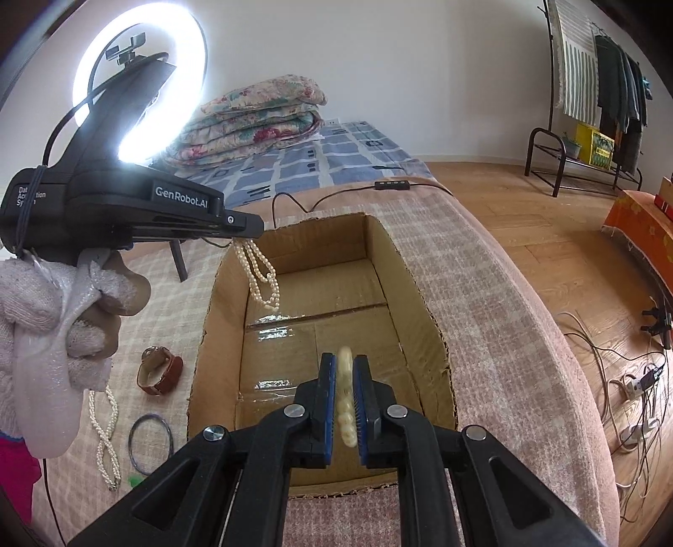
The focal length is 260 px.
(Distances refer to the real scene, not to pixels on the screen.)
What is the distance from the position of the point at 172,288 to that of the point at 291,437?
1.264ft

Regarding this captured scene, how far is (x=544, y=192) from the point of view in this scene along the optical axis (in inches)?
44.56

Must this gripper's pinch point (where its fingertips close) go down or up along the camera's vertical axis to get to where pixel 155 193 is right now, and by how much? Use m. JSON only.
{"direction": "up", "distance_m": 0.078}

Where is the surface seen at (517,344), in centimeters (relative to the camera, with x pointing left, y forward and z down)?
(-17.4, 20.5, 5.1)

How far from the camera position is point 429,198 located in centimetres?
41.6

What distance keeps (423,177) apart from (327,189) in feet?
0.75

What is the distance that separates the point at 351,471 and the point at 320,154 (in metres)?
0.86

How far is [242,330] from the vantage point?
0.26 m

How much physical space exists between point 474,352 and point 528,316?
76 mm

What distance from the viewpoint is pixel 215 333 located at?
0.21m

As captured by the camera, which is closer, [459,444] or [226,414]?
[459,444]

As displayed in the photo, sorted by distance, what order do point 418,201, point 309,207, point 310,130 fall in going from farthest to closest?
1. point 310,130
2. point 309,207
3. point 418,201

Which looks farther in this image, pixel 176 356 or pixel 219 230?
pixel 176 356

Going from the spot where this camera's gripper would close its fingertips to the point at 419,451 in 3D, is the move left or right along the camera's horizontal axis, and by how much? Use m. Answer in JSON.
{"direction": "right", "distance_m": 0.019}

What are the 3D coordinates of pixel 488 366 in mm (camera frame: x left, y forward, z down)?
(-137, 202, 68)

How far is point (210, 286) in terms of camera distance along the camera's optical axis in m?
0.34

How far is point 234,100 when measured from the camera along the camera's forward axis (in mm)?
755

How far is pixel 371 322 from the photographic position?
253 mm

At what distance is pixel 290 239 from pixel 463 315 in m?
0.21

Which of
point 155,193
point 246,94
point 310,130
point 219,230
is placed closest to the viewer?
point 155,193

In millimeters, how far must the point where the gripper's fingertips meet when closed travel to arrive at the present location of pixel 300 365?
111

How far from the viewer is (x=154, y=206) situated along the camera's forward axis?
0.272 ft

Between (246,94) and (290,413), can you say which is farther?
(246,94)

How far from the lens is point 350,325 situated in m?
0.25

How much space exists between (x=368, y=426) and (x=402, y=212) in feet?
1.27

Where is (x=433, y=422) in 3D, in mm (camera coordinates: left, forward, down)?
(-68, 163, 95)

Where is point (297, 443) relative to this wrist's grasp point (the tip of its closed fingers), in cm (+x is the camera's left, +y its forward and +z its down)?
(1.3, -6.5, 0.6)
